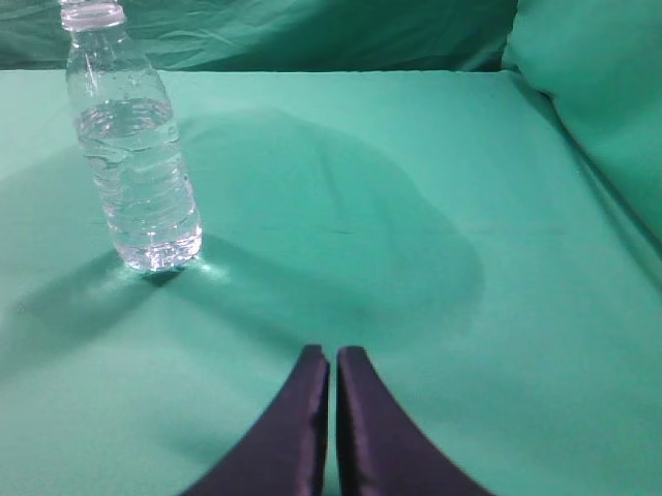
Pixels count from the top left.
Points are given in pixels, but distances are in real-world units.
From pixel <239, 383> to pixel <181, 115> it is 36.9 cm.
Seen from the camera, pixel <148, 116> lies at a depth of 27.8 cm.
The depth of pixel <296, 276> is 34.6 cm.
